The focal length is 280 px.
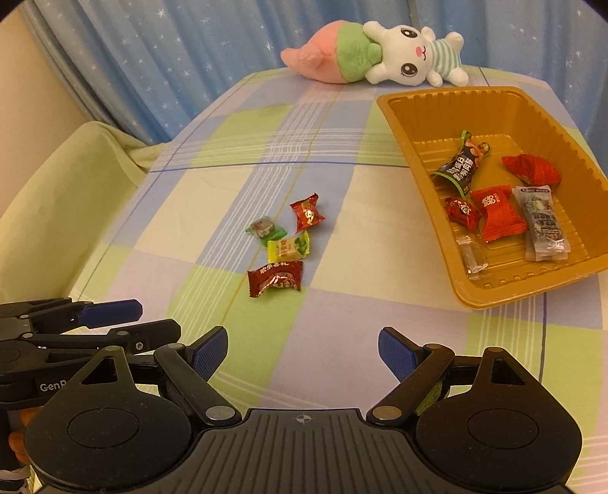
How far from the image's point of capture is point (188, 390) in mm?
64

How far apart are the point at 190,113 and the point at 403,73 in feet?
3.003

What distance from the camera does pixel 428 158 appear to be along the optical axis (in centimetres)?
30.1

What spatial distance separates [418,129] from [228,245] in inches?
10.75

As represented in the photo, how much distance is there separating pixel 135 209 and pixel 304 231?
1.128 ft

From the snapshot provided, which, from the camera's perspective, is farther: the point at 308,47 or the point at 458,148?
the point at 308,47

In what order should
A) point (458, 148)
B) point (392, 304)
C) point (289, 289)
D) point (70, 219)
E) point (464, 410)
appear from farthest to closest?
point (70, 219) > point (458, 148) > point (289, 289) > point (392, 304) > point (464, 410)

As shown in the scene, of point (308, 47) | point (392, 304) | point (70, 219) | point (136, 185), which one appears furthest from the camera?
point (136, 185)

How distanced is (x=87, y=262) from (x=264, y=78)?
60.1cm

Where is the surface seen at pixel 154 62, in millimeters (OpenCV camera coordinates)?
(-578, -780, 791)

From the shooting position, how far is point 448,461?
0.039 m

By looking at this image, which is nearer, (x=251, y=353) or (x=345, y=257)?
(x=251, y=353)

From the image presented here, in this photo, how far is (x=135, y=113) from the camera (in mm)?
1012

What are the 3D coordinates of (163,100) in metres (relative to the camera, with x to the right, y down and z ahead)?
(-0.581, -0.680, 0.942)

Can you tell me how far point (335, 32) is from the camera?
1.252 ft

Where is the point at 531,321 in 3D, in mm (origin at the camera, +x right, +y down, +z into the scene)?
(191, 49, 178)

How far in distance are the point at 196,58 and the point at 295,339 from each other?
959 millimetres

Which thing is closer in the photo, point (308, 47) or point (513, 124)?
point (513, 124)

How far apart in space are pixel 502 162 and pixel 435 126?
0.096m

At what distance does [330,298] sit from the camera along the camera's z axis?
0.249 metres

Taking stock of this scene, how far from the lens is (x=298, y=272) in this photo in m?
0.268

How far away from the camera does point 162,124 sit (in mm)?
1050

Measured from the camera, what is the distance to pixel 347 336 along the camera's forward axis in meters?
0.225
